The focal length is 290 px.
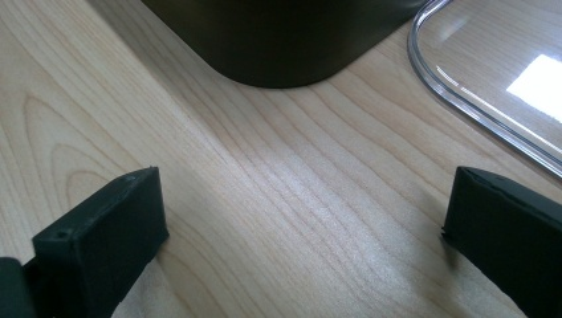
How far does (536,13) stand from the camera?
0.141 m

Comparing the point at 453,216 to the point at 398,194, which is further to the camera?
the point at 398,194

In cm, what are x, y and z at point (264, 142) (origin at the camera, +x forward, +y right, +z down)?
(11.1, -0.6, -0.6)

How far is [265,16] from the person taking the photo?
8.7cm

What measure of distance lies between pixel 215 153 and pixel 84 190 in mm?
48

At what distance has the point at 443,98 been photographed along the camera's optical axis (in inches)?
4.65

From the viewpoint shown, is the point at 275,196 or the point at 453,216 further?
the point at 275,196

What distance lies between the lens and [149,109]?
11.8 centimetres

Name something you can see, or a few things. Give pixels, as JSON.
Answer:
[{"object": "clear lid", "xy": [464, 105]}]

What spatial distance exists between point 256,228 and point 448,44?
0.396 ft

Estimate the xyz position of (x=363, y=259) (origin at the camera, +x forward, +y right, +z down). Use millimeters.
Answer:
(91, 26, 32)

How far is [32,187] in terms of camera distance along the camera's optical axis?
104mm

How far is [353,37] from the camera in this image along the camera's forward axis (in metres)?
0.110

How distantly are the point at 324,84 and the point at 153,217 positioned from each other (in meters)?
0.085

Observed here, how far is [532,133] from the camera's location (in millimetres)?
111

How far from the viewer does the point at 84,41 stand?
13.7 centimetres

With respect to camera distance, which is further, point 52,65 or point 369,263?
point 52,65

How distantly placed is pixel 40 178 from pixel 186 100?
0.060m
